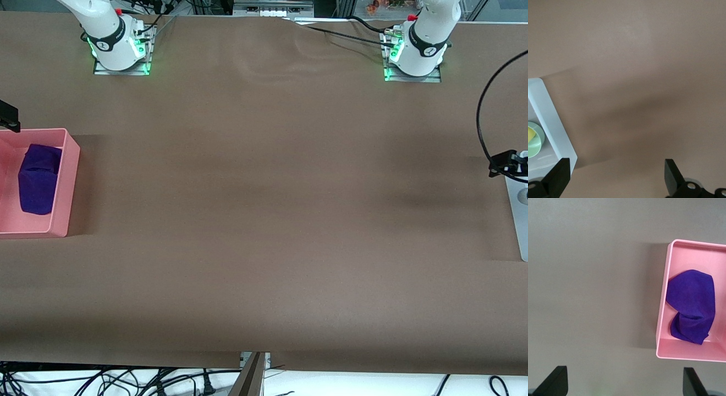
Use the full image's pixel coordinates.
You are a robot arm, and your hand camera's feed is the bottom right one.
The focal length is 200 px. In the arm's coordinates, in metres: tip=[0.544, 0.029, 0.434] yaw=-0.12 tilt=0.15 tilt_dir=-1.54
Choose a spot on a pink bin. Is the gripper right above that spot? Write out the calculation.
Pink bin: at (662, 309)
Going straight down, the gripper lands at: (631, 280)
Error right in the image ~ 0.080 m
Error up in the image ~ -0.058 m
Image right, in the arm's axes = (cos(yaw), sin(yaw)) = (cos(-0.12), sin(-0.12)) = (0.993, -0.120)
Image up, in the arm's axes = (-sin(yaw), cos(yaw)) = (0.120, 0.993)
Move = error right * image right + error up * image up = 0.080 * (0.993, -0.120) + (-0.058) * (0.120, 0.993) = (0.072, -0.067) m
Goal = tip + move = (0.544, 0.029) + (0.072, -0.067) = (0.616, -0.038) m
Distance to move = sqrt(0.072**2 + (-0.067)**2) = 0.098 m
Lined up (within 0.02 m)? 0.098 >= 0.02, so no
